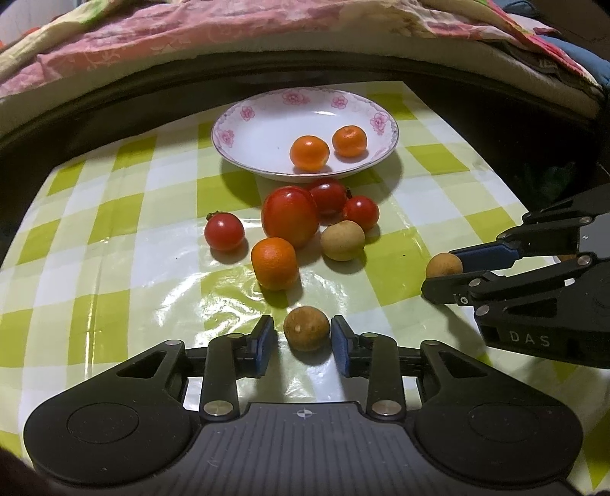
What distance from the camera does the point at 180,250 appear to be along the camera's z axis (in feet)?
0.660

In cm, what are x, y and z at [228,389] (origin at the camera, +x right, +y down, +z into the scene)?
(-2.0, 3.5, 6.9)

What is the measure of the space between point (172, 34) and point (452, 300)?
35.7 centimetres

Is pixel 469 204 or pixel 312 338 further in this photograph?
pixel 469 204

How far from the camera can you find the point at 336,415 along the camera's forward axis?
5.9 cm

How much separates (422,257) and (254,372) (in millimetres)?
150

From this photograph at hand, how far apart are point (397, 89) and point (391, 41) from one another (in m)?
0.073

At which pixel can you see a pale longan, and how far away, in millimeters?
(342,240), 183 millimeters

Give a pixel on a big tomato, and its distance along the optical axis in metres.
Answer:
[290,216], 0.180 metres

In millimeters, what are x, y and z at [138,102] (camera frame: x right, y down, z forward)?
(-212, -198, 281)

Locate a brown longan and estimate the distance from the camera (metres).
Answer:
[305,329], 0.140 metres

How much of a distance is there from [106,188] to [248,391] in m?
0.256

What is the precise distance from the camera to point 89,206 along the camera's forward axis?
232mm

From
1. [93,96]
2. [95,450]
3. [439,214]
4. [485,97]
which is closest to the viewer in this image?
[95,450]

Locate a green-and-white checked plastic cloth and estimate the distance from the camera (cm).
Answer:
(114, 213), 22.5 cm

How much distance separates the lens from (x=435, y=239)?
0.208m

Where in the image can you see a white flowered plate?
(263, 118)

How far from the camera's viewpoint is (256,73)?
0.297m

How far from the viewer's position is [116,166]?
0.270m

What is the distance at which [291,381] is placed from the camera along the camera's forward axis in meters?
0.148

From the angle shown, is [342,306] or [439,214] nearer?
[342,306]

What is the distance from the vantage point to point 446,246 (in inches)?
8.02
